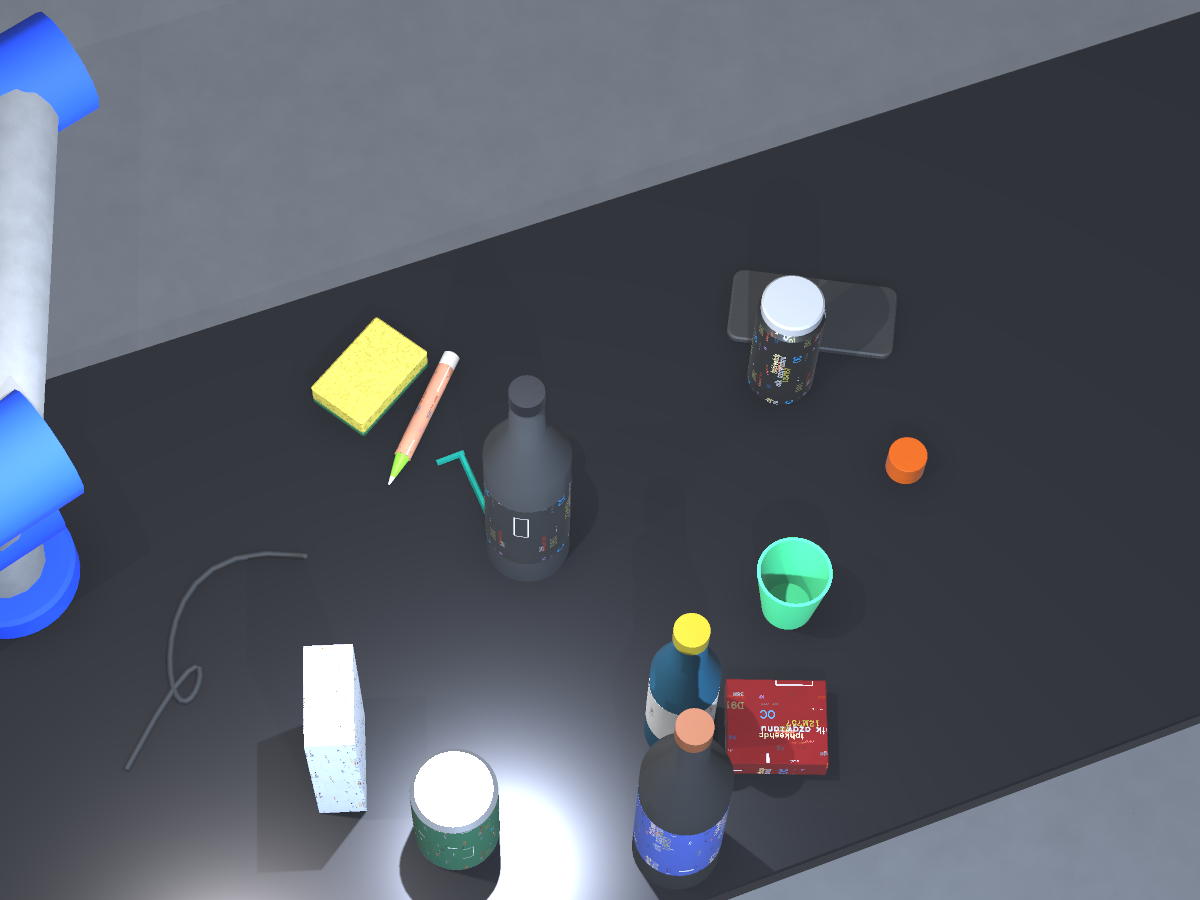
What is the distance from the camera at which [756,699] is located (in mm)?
2284

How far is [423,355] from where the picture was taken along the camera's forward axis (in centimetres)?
242.9

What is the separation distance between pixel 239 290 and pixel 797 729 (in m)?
1.25

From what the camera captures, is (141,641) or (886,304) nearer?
(141,641)

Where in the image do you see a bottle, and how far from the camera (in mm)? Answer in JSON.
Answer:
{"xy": [682, 677], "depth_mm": 2139}

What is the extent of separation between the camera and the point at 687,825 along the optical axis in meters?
2.08

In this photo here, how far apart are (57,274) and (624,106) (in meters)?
0.76

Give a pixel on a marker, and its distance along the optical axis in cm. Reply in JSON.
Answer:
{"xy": [424, 412], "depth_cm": 241.5}

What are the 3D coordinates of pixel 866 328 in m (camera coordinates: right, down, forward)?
(0.253, -0.116, 2.473)

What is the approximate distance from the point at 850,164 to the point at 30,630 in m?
0.91

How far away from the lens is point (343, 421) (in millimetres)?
2423

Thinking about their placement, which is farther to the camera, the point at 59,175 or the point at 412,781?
the point at 59,175

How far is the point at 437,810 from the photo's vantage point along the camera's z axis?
84.54 inches

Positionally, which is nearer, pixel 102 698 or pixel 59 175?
pixel 102 698

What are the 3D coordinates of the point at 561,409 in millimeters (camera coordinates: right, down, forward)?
(-36, -38, 2437)

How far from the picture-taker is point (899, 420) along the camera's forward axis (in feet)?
8.01

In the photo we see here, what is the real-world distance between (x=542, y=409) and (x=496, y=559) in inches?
10.49

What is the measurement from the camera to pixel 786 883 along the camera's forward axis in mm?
2933

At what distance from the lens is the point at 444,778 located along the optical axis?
7.085 feet
